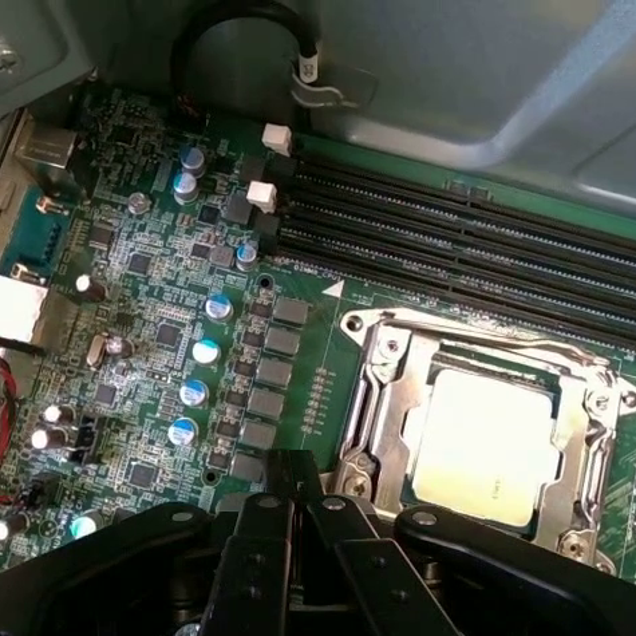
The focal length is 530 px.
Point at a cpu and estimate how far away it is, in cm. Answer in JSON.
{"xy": [486, 443], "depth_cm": 16.3}
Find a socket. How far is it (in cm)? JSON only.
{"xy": [375, 401], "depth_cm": 16.7}
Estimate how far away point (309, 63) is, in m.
0.154
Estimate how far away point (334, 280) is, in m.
0.178
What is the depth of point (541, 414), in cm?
16.5
